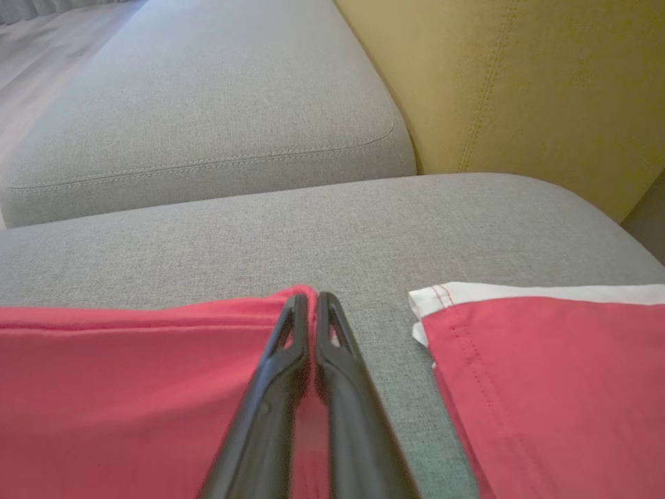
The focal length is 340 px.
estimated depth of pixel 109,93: 472 mm
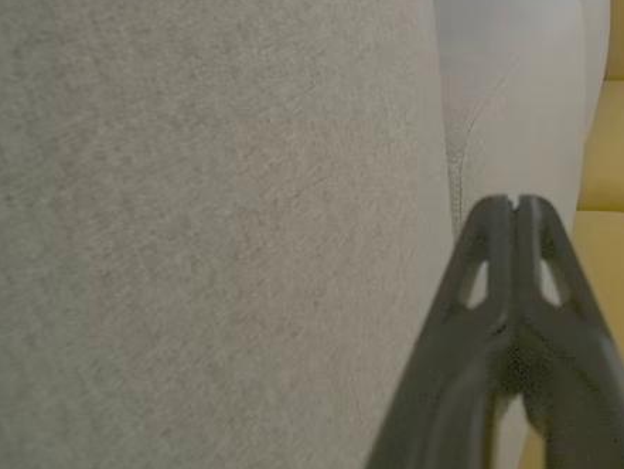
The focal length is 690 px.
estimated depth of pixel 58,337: 192 mm
